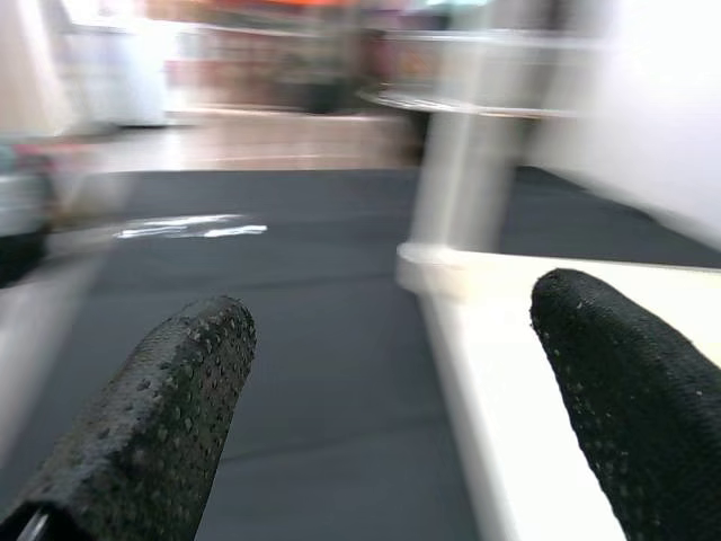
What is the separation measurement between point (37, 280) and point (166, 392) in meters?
0.44

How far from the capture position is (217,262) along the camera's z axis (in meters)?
0.47

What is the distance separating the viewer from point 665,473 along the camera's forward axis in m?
0.06

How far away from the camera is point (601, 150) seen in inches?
32.37

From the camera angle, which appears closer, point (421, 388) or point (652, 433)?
point (652, 433)

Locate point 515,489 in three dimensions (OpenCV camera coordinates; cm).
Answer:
(8.2, 12.3, 25.1)

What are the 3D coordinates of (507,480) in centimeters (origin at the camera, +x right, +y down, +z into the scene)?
(8.0, 12.1, 25.8)

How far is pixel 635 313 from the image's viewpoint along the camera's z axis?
0.251 ft

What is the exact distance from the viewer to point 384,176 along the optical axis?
2.613 ft

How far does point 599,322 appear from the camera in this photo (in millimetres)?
78

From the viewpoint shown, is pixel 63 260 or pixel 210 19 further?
pixel 210 19

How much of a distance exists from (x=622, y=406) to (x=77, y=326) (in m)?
0.40

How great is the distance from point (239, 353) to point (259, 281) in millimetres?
367

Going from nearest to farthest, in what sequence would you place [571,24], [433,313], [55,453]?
[55,453], [433,313], [571,24]

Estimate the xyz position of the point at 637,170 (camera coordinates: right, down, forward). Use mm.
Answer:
(458, -161, 775)

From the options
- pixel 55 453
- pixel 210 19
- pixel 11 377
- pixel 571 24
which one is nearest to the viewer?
pixel 55 453

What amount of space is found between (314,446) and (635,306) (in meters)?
0.24

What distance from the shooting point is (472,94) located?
15.05 inches

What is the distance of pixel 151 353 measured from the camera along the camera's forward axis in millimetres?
70

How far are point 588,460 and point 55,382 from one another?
0.34 meters

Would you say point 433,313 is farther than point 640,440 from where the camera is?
Yes

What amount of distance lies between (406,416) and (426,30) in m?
0.83

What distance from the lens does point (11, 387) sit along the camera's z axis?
0.30 m
